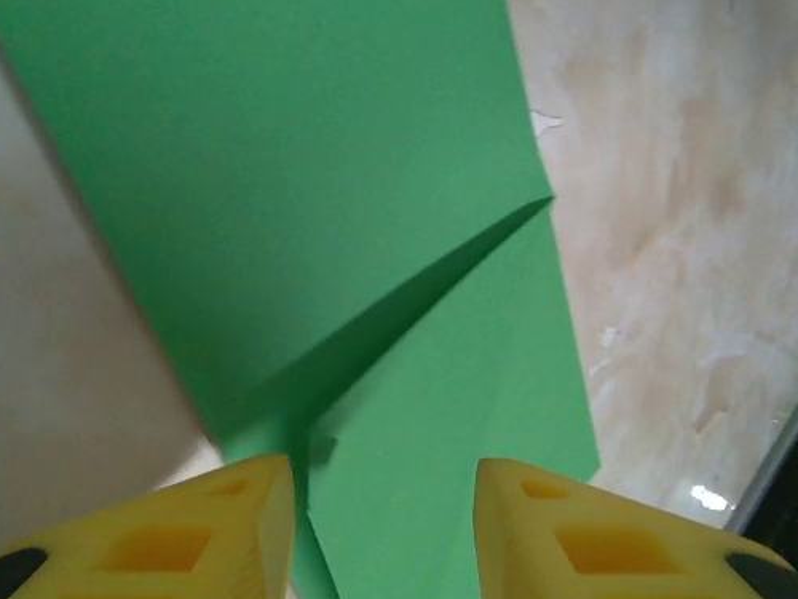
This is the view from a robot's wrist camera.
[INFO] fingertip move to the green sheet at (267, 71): 1.9 centimeters left, 5.5 centimeters up, 3.5 centimeters forward
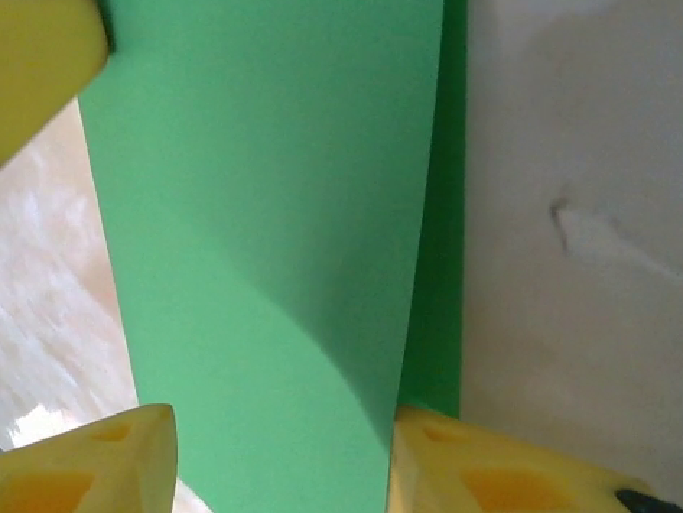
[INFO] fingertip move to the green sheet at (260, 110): 0.3 centimeters left, 4.6 centimeters up, 3.0 centimeters forward
